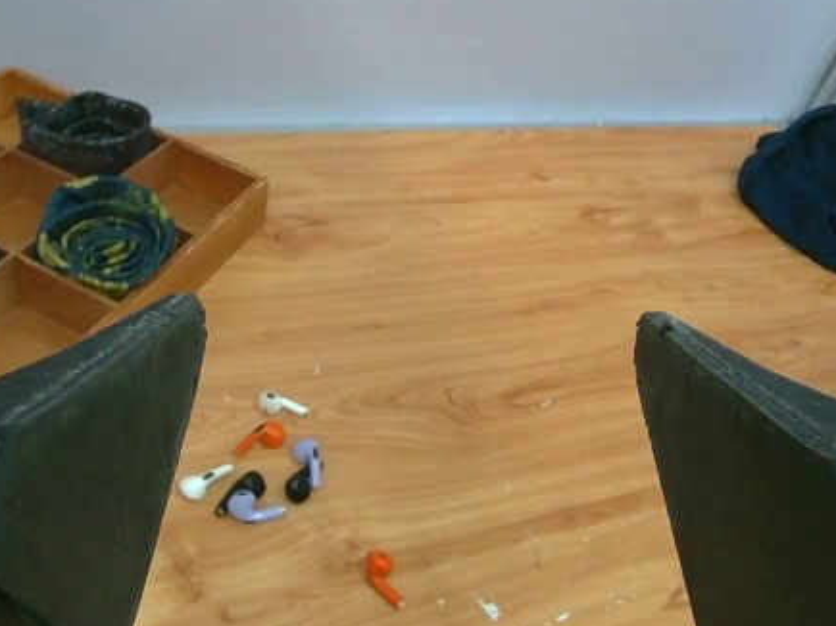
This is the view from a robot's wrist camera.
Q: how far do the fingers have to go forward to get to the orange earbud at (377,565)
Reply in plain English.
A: 4 cm more.
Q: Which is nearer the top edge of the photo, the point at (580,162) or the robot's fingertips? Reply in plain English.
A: The point at (580,162) is closer to the top edge than the robot's fingertips.
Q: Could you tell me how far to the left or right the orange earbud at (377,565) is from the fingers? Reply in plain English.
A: 2 cm to the left or so.
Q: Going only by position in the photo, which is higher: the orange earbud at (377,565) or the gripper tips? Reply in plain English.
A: The gripper tips are higher in the photo.
